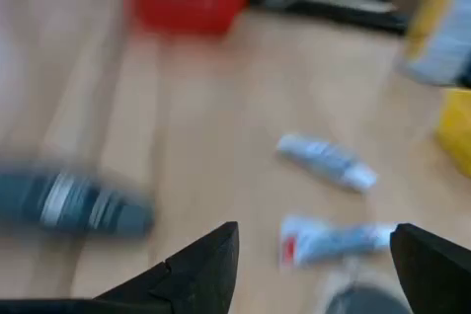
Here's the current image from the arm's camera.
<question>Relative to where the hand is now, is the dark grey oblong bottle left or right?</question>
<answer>Left</answer>
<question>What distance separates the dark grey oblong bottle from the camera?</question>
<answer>Approx. 190 mm</answer>
